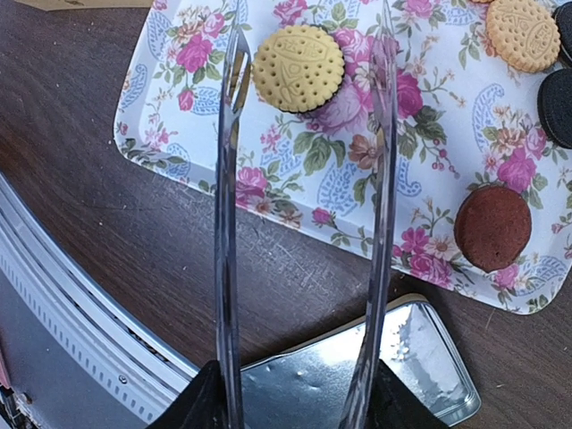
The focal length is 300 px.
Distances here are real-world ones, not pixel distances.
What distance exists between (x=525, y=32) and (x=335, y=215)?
0.502 feet

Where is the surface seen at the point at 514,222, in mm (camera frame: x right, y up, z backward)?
(113, -5, -125)

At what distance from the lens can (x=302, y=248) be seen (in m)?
0.17

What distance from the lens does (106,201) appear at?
0.20m

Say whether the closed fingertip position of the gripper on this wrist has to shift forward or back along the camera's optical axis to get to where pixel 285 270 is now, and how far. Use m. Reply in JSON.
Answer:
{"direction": "forward", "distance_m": 0.087}

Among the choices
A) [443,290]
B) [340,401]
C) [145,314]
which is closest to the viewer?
[443,290]

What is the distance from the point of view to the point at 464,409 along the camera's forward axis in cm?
16.1

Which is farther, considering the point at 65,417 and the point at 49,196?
the point at 65,417

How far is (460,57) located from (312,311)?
0.17 metres

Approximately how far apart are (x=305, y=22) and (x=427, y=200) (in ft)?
0.39

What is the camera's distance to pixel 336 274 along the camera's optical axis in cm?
17.2

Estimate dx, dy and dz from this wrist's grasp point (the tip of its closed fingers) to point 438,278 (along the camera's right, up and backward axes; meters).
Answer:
(0.075, 0.020, -0.051)

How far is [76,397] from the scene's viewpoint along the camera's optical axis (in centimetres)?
27.3

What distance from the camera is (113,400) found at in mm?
250

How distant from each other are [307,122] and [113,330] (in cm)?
23.9

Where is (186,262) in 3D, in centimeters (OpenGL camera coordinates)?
(-7.0, -3.4, -19.5)

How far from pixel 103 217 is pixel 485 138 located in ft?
0.87

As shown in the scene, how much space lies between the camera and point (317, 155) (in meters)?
0.16

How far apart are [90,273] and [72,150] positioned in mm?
107

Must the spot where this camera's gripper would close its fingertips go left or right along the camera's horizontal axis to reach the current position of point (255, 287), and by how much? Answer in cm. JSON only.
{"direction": "left", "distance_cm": 2.4}

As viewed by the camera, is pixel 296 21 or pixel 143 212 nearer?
pixel 296 21

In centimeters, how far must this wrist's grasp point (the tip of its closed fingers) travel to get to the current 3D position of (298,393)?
12.0

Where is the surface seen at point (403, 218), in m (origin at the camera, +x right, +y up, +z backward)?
(0.060, -0.003, -0.155)

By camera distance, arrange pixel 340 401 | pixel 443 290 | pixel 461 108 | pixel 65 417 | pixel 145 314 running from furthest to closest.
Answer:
1. pixel 65 417
2. pixel 145 314
3. pixel 340 401
4. pixel 443 290
5. pixel 461 108

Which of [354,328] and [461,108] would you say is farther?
[354,328]

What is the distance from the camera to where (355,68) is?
0.15 meters

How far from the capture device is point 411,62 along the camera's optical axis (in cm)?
13.8
